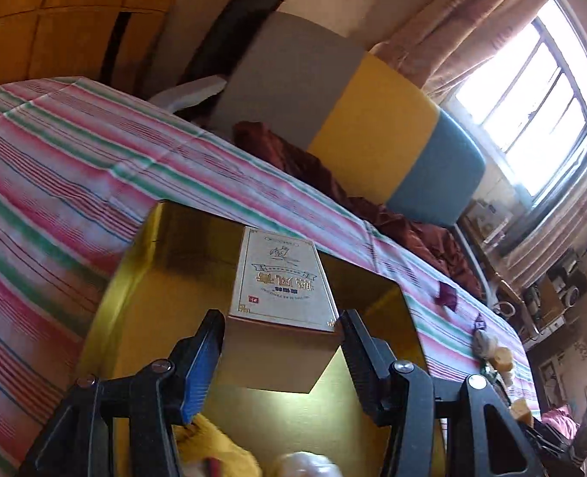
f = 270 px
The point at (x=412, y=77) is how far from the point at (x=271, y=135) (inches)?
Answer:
~31.5 inches
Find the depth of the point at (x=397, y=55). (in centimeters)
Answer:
~84.3 centimeters
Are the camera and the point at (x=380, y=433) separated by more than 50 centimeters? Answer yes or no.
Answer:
no
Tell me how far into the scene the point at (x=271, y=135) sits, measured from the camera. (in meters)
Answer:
~0.508 meters
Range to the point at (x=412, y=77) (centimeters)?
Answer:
~86.9 centimeters
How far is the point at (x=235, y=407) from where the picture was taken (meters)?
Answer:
~0.161 meters
